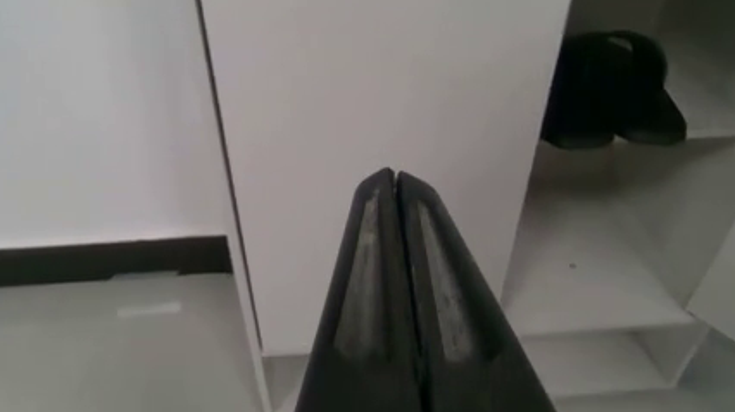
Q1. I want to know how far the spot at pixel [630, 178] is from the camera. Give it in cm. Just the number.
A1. 68.8

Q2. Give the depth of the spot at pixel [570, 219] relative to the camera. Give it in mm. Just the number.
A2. 684

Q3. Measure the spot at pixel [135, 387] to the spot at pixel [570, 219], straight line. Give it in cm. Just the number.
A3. 55.1

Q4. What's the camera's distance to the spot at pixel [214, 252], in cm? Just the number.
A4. 75.8

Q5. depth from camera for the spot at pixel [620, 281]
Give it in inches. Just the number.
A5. 24.2

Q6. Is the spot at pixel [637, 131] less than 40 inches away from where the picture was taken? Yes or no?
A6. Yes.

